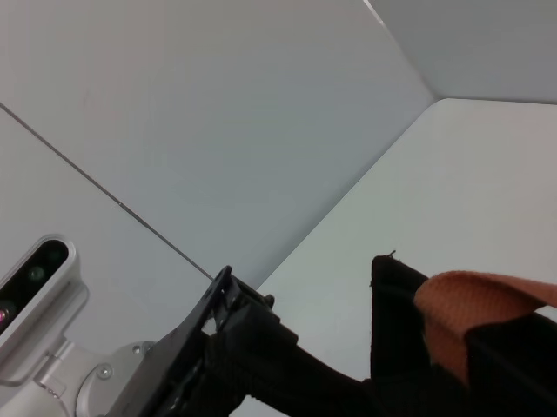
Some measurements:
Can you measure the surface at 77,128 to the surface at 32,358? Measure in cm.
About 39.4 centimeters
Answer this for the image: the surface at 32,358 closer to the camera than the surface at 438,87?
Yes
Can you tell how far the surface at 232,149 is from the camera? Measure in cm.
About 68.3 centimeters
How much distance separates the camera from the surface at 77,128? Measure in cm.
About 61.8 centimeters
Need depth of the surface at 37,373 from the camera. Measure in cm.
About 29.0 centimeters
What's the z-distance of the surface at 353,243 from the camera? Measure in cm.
About 64.1 centimeters
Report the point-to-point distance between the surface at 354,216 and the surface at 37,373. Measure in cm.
About 46.0 centimeters
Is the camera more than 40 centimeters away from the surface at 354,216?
Yes
